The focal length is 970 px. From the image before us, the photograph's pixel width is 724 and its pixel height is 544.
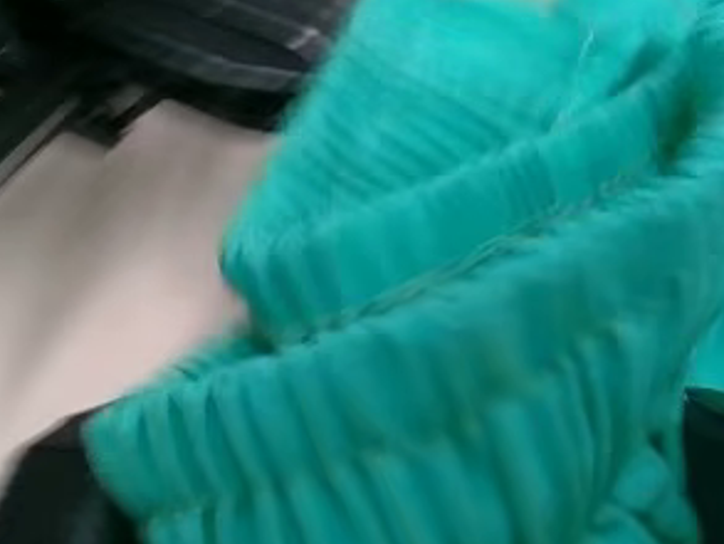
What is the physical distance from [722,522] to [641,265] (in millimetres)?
22

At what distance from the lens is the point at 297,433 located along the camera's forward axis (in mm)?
71

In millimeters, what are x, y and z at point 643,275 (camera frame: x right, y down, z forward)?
(24, 0, 81)

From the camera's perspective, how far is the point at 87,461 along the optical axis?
7.0 centimetres

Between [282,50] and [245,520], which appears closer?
[245,520]

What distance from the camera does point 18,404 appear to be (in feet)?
0.666

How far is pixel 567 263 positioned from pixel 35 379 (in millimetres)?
155

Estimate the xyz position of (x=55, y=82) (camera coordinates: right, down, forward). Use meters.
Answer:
(-0.056, -0.034, 0.181)

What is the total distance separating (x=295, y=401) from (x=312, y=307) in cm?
2.0

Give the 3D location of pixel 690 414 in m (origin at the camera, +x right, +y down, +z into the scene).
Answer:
(0.028, 0.012, 0.081)

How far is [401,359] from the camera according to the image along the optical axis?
0.072 meters

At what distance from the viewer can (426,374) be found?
0.237ft

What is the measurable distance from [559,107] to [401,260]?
1.59 inches

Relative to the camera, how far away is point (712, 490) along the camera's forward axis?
7.7cm

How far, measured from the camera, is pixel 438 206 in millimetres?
94

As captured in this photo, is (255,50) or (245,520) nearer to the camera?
(245,520)

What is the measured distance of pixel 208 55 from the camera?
0.168 meters

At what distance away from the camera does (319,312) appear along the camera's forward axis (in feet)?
0.293

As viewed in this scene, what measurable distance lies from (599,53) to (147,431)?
8.3 cm
